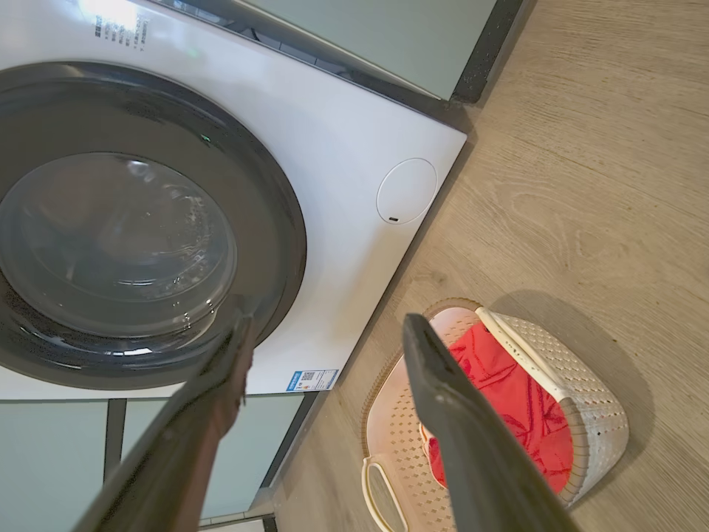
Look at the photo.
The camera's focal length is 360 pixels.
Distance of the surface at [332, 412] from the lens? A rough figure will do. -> 89 cm
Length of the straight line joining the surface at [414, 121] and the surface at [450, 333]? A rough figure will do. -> 31 cm
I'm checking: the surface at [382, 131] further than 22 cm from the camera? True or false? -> true
